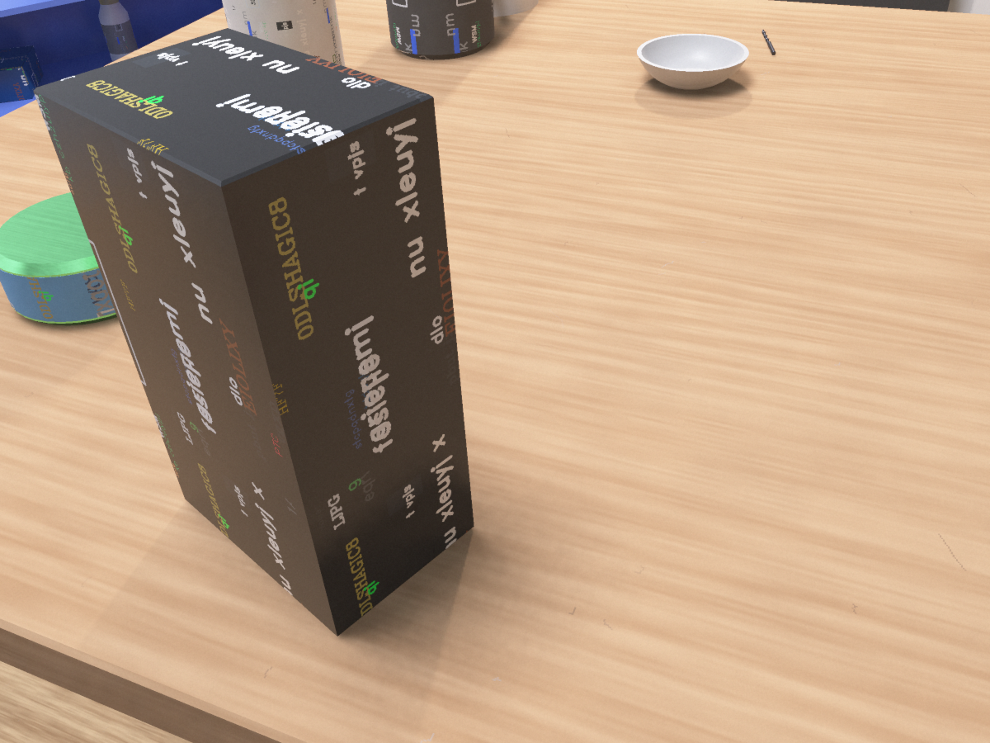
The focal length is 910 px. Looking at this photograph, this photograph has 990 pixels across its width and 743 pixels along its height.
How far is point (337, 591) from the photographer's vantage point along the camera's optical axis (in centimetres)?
28.1

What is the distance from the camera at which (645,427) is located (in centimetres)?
36.3

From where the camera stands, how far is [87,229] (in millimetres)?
270

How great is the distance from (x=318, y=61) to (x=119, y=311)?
4.07 inches

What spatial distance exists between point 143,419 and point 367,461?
0.526ft

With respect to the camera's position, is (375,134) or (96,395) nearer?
(375,134)

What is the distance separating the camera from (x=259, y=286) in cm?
21.2

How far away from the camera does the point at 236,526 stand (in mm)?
311

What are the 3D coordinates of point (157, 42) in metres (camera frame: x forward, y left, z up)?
(0.782, 0.290, 0.283)

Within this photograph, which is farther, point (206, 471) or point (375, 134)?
point (206, 471)

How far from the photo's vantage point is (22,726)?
120.6cm

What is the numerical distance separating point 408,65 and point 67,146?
0.493 metres

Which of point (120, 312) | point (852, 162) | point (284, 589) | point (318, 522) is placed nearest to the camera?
point (318, 522)

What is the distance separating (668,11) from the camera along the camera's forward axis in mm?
778

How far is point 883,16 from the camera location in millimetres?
741

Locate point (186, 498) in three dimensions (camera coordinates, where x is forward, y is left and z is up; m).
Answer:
(0.340, 0.116, -0.047)

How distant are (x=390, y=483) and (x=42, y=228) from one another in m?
0.276

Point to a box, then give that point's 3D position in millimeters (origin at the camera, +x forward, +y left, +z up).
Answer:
(281, 300), at (218, 51, 17)
